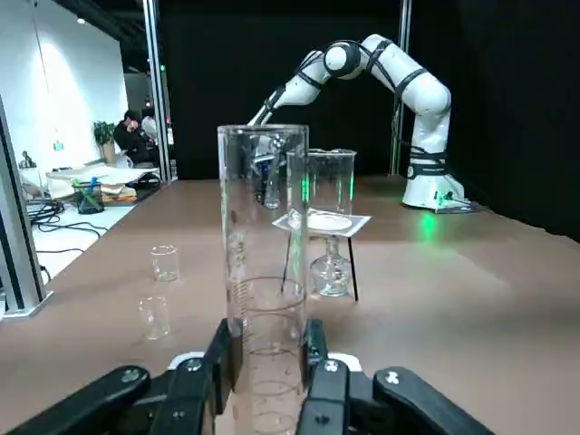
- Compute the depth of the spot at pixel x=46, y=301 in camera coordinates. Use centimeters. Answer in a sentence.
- It's 60.4 cm away.
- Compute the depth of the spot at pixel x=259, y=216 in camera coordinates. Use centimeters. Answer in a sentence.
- It's 12.1 cm away.
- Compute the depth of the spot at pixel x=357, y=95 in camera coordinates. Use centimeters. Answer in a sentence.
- It's 168.8 cm away.
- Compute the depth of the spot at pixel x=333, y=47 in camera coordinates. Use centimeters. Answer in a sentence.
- It's 107.1 cm away.
